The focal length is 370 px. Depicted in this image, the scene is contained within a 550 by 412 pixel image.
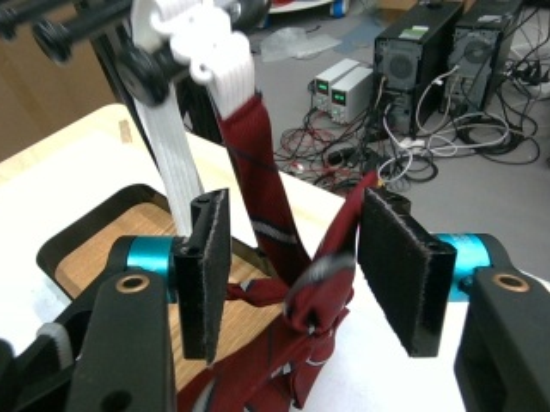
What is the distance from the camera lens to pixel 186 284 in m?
0.07

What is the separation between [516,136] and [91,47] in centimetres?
178.5

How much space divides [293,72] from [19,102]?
1.32 m

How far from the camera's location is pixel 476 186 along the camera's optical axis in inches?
48.79

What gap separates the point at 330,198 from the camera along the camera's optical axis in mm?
334

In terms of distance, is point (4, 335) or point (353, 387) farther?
point (4, 335)

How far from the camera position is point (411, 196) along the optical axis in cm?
123.8

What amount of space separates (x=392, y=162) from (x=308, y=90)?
29.22 inches

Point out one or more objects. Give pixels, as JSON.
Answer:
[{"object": "dark red striped tie", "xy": [258, 184]}, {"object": "white clip", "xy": [189, 43]}]

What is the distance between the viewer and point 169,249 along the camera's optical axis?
0.264 feet

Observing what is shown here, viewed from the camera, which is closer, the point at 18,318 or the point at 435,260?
the point at 435,260

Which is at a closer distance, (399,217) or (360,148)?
(399,217)

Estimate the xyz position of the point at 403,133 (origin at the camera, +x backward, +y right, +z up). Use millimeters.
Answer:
(-1446, 487, 279)

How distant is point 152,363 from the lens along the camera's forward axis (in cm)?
5.0

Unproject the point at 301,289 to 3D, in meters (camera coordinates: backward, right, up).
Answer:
(-0.122, 0.009, -0.027)

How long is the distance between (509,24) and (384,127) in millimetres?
516

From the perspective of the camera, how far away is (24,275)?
28.6cm

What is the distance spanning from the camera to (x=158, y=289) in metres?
0.07
